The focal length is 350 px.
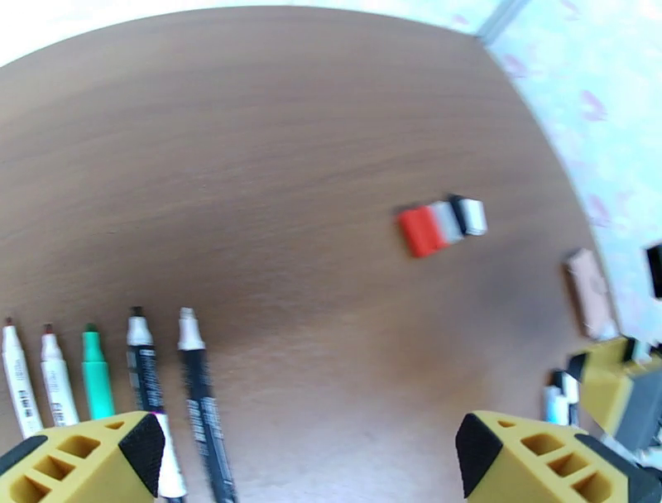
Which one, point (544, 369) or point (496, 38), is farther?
point (496, 38)

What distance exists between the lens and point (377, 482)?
213 mm

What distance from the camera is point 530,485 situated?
0.048m

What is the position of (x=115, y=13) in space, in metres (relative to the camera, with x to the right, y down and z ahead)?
(-0.245, -0.304, 0.280)

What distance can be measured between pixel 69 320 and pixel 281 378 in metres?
0.152

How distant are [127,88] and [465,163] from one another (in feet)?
1.143

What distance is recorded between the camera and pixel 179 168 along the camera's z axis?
244 millimetres

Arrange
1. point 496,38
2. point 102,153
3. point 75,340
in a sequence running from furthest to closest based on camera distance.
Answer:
1. point 496,38
2. point 102,153
3. point 75,340

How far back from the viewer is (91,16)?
0.265m

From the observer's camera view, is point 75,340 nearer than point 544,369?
Yes

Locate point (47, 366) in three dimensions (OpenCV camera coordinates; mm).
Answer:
(-170, 66, 162)

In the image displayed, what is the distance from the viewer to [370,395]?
0.766 feet

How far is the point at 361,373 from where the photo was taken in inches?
9.33

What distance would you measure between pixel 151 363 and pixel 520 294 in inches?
13.06

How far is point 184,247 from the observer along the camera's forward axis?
0.747 ft

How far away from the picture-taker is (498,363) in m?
0.276

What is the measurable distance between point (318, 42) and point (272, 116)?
5.53 inches

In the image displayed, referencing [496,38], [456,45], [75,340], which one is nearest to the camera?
[75,340]

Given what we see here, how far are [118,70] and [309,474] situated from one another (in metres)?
0.380

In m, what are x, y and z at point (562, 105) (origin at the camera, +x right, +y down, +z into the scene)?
(0.451, -0.286, 0.456)

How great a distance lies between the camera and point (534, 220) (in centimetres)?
35.5

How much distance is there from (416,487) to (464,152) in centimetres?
33.4
